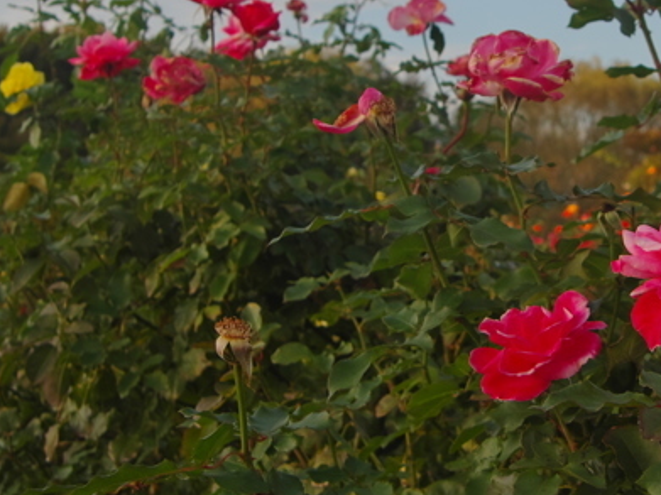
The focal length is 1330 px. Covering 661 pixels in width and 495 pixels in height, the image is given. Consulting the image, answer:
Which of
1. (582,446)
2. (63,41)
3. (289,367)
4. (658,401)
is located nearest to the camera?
(658,401)

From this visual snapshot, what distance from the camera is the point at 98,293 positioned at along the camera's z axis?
2541mm

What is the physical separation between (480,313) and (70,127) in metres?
2.48

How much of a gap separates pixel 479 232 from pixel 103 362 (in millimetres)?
1036

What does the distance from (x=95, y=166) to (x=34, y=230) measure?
362mm

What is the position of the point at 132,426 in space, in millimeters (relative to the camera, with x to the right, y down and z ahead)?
(-354, 323, 2524)

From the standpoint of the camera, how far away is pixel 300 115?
3217mm

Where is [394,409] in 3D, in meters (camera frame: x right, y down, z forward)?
(0.10, 0.25, 2.08)

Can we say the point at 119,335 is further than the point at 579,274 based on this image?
Yes

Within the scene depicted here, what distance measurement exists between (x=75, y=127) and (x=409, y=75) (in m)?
1.04

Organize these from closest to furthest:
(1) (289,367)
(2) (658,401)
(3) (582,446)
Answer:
(2) (658,401) → (3) (582,446) → (1) (289,367)

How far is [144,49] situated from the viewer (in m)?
3.57

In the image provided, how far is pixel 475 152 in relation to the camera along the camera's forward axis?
1.78 m

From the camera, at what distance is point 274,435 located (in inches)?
51.8

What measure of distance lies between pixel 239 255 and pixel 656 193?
80 cm

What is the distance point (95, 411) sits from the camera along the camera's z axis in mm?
2523

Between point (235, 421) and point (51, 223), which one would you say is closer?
point (235, 421)

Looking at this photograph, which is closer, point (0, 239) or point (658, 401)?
point (658, 401)

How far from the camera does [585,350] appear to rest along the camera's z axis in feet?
4.35

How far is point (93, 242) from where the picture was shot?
8.53ft

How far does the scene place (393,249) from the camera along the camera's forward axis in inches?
66.5

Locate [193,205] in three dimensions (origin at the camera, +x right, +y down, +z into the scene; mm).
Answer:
(-260, -84, 2613)

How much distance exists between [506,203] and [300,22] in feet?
3.75
